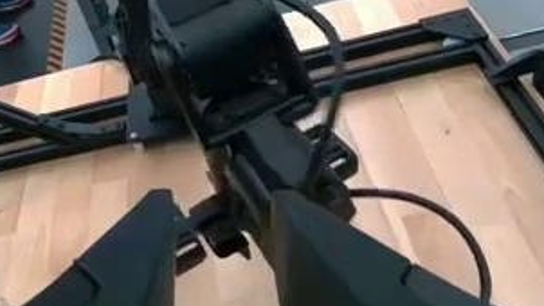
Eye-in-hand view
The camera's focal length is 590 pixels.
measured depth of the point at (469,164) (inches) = 24.8
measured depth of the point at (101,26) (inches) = 78.4
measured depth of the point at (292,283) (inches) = 3.8
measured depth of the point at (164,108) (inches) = 28.2
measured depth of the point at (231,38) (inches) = 13.3
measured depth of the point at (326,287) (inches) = 3.2
